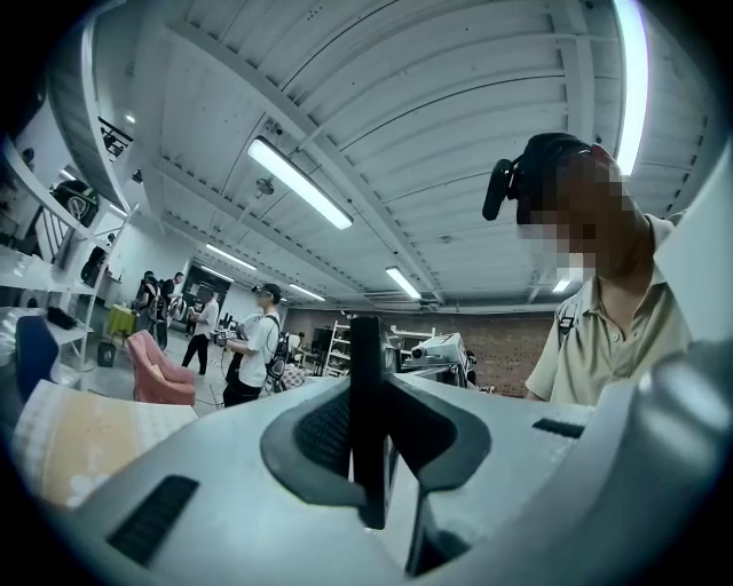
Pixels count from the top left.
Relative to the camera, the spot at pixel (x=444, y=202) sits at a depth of 5.5 ft.
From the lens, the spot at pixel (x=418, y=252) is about 8.8 ft away.
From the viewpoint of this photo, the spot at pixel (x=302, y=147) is 3.7 ft away.
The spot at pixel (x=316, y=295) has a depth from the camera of 15.9 ft.
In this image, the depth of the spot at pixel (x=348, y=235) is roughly 8.6 ft.
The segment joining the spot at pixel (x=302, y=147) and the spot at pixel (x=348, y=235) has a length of 5.1 ft.
